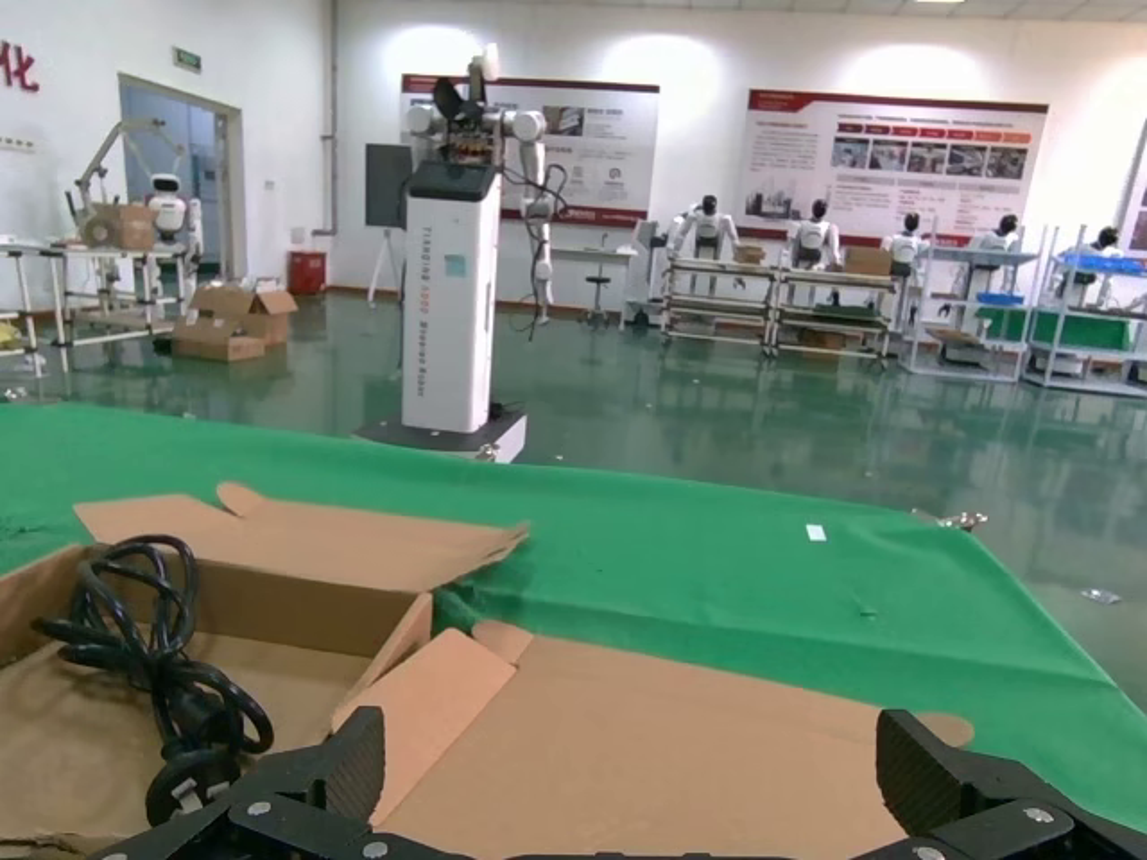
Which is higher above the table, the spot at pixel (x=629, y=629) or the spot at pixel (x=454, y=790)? the spot at pixel (x=454, y=790)
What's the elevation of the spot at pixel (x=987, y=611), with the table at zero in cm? approximately 0.0 centimetres
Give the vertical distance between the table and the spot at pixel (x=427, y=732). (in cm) approximately 3.6 centimetres
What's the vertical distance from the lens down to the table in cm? approximately 28.0 centimetres
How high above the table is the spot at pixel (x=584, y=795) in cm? approximately 2.6 centimetres
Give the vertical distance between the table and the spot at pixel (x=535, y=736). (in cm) approximately 1.9 centimetres
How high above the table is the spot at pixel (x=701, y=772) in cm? approximately 1.9 centimetres
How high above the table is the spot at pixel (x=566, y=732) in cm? approximately 1.7 centimetres
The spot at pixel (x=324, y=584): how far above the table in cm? approximately 4.7 centimetres
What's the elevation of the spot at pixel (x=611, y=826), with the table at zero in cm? approximately 2.9 centimetres
